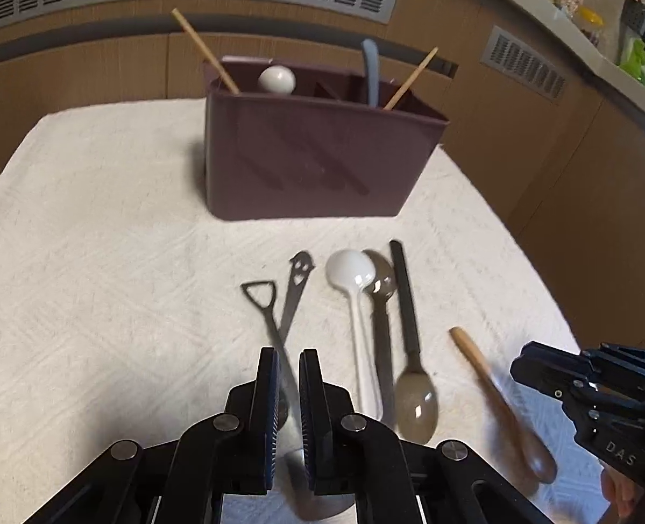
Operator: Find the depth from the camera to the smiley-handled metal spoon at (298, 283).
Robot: ~22.6 centimetres
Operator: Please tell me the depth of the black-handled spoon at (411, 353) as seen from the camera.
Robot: ~21.1 centimetres
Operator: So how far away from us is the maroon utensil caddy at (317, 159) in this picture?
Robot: ~22.7 centimetres
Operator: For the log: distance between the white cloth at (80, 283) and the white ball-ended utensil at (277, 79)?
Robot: ~18.1 centimetres
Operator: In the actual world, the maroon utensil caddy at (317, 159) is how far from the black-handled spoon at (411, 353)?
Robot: ~14.8 centimetres
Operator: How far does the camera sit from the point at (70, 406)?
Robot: ~12.6 centimetres
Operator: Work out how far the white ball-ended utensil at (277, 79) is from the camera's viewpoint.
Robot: ~17.6 centimetres
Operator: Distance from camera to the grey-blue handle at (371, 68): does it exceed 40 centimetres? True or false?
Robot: false
